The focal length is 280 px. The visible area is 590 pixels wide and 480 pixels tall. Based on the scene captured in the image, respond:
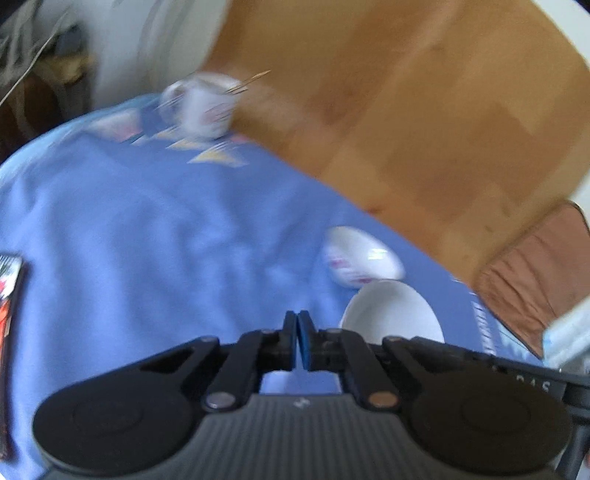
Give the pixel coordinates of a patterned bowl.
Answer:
[361,259]

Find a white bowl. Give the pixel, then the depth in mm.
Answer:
(391,314), 274 mm

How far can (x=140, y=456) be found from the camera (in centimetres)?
3.4

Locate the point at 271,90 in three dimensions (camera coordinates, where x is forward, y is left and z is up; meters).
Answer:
(0.447, 0.058, 0.301)

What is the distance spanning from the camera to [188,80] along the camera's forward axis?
323 millimetres

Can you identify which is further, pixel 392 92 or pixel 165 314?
pixel 392 92

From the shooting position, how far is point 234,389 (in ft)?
0.200

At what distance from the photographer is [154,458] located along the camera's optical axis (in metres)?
0.035

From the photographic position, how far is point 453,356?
73mm

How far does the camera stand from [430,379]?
62 mm

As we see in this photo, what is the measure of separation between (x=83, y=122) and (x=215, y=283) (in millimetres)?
289

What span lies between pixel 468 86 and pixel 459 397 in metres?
0.503

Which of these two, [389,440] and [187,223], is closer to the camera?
[389,440]

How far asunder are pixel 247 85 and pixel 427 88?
0.329 metres

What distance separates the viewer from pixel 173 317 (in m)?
0.187

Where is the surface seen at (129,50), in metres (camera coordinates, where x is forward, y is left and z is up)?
(0.353, 0.347, 0.405)

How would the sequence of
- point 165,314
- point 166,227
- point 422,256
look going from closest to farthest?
point 165,314, point 166,227, point 422,256

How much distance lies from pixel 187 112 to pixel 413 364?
412 millimetres

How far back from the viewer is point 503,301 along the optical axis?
536 millimetres
